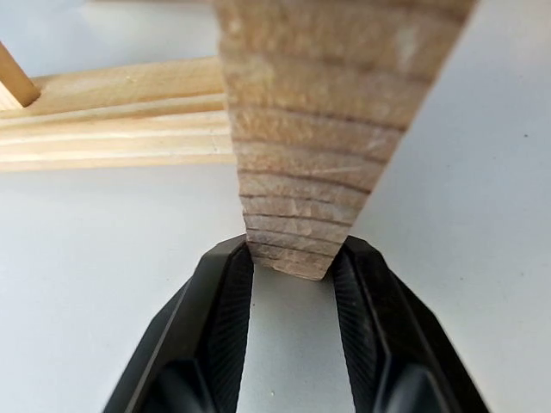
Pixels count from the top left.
<question>Check whether the distance from the camera to the spot at pixel (282, 337) exceeds 0.12 m. (Y/N)</question>
<answer>N</answer>
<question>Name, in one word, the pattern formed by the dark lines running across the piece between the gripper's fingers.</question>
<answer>Stripes</answer>
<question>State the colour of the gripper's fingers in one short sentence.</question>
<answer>The gripper's fingers are black.</answer>
<question>Can you see whether the spot at pixel (48, 328) or the spot at pixel (137, 155) is farther from the camera?</question>
<answer>the spot at pixel (137, 155)</answer>
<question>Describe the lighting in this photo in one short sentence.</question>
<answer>The scene is brightly lit, with soft shadows.</answer>
<question>Give me the range from the camera to the spot at pixel (88, 312).</question>
<answer>0.099 m</answer>
<question>Say how much deeper the spot at pixel (175, 147) sits than the spot at (293, 173).</question>
<answer>0.060 m</answer>
